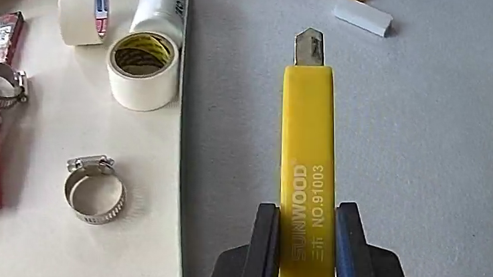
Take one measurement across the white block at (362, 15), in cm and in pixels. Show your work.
Physical size: about 5.4 cm
Endpoints: (336, 4), (391, 29)
Size in pixels = sqrt((391 - 336)^2 + (29 - 4)^2) = 60 px
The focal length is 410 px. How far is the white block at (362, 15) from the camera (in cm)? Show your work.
Depth = focal length * physical size / size in pixels = 410 * 5.4 / 60 = 36.9 cm
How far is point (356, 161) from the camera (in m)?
0.267
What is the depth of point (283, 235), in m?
0.114
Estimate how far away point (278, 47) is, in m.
0.324
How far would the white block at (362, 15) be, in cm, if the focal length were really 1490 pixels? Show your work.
Depth = focal length * physical size / size in pixels = 1490 * 5.4 / 60 = 134.1 cm
